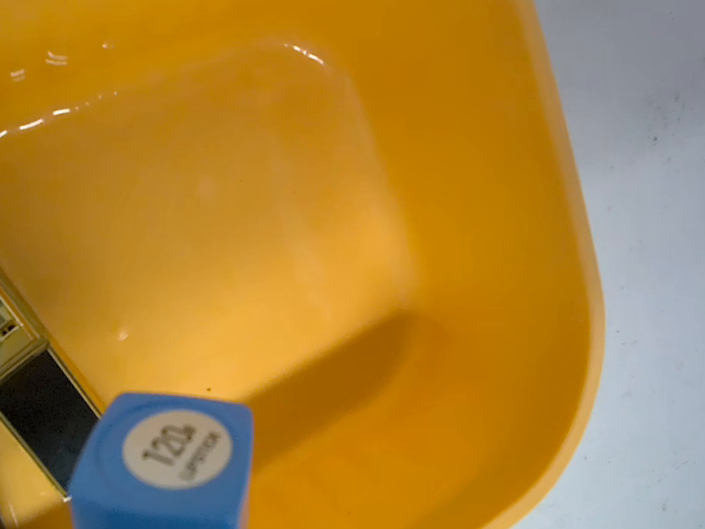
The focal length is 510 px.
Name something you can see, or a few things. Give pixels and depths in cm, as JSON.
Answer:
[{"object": "storage box", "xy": [510, 223], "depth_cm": 17.6}, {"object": "blue lipstick", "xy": [158, 503], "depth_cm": 5.0}, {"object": "round label", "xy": [173, 457], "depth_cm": 5.5}]

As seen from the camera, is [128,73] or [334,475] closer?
[128,73]

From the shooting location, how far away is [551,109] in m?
0.158

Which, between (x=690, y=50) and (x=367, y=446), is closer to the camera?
(x=367, y=446)

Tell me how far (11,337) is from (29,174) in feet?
0.160

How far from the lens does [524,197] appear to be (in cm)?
17.0

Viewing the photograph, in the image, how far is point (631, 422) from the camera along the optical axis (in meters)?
0.291

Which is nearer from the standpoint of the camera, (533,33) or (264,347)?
(533,33)

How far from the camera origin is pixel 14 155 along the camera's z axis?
135 mm

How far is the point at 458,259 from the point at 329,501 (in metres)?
0.089

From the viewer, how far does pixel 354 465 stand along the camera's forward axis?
0.584ft

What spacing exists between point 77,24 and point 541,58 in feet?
0.384

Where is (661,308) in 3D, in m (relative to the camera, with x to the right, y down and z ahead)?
(0.140, 0.022, 0.300)

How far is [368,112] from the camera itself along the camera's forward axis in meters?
0.197

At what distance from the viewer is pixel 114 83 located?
151mm

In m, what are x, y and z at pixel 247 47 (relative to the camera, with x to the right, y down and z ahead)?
(-0.036, -0.067, 0.176)

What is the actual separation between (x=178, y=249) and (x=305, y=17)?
0.262 feet

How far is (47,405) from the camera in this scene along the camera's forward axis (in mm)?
120
